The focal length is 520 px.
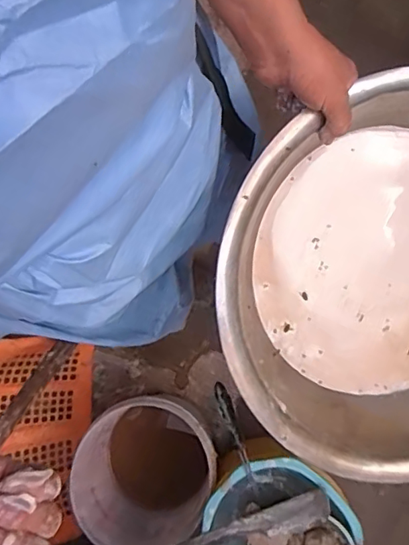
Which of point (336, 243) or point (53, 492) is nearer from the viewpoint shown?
point (53, 492)

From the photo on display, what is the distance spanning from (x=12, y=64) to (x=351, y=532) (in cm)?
96.4

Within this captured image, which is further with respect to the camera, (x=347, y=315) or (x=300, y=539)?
(x=300, y=539)

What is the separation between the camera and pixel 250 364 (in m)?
0.446

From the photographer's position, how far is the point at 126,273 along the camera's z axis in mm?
407

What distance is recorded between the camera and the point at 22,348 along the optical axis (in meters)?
1.130

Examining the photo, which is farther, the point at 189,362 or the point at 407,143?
the point at 189,362

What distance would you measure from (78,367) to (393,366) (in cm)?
84.0

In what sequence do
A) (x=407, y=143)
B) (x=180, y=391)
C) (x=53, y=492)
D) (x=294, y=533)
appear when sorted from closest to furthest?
(x=53, y=492) < (x=407, y=143) < (x=294, y=533) < (x=180, y=391)

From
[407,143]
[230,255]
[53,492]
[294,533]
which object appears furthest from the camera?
[294,533]

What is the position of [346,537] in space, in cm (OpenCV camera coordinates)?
(24.4, 44.1, 93.8)

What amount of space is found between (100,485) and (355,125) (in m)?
0.919

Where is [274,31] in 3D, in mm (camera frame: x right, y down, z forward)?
(50, -173, 349)

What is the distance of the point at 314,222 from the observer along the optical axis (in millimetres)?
494

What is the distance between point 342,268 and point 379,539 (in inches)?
37.95

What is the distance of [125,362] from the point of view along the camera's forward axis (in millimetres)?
1254

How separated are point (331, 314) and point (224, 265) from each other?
0.154m

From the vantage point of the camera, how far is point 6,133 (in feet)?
0.650

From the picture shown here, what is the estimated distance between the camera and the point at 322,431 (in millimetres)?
490

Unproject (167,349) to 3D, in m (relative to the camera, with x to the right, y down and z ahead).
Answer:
(-0.083, 0.171, 1.249)

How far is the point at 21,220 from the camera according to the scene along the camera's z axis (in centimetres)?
23.4

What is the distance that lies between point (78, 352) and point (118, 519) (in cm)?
34.1

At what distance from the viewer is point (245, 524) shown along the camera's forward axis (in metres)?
0.942
